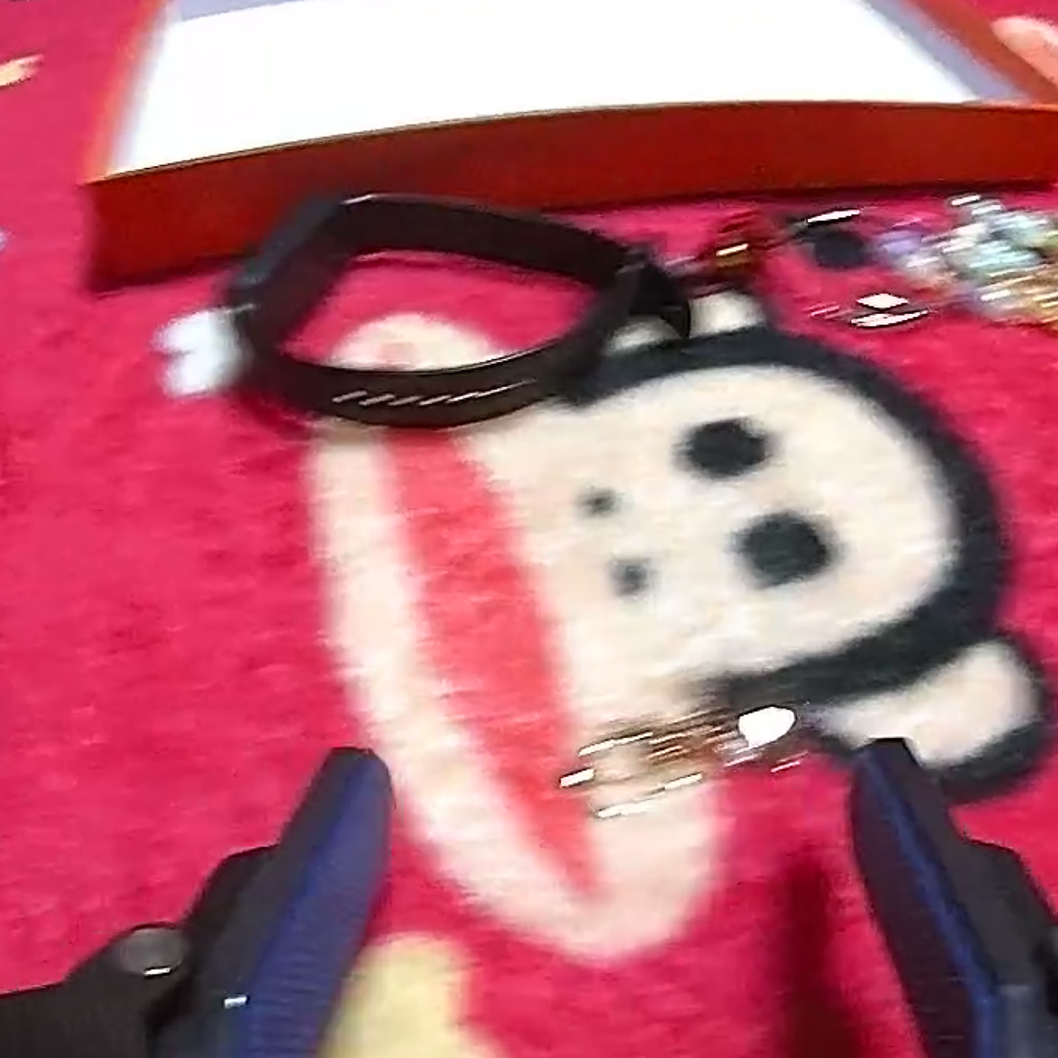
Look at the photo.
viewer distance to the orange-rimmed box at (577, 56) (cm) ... 31
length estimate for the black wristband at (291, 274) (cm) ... 10
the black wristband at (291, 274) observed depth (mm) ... 201
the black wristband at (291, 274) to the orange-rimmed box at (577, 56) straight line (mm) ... 165
